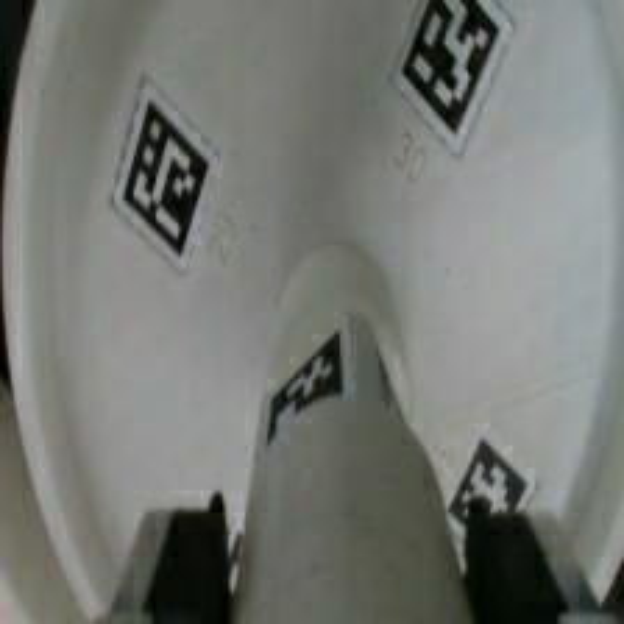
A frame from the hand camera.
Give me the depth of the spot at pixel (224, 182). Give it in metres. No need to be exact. About 0.14m.
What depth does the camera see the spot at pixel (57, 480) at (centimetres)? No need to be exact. Looks like 14cm.
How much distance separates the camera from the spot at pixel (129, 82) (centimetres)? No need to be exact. It's roughly 13cm from the lens.
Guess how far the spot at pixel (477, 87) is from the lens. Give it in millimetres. 130mm, roughly.
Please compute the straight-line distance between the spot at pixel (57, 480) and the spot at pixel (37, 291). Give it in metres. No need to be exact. That's roughly 0.04m.
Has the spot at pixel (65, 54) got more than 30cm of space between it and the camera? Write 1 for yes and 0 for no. 0
